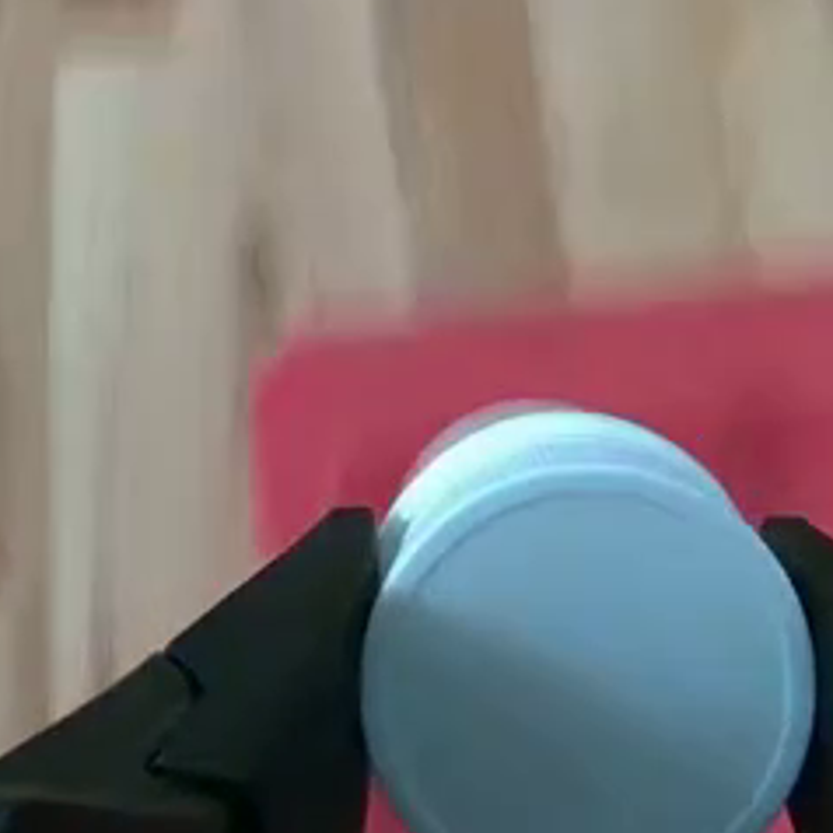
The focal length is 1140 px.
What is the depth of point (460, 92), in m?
0.308
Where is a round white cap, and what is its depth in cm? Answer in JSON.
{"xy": [586, 645], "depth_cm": 8.5}
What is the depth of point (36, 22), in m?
0.305
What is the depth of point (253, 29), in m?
0.309
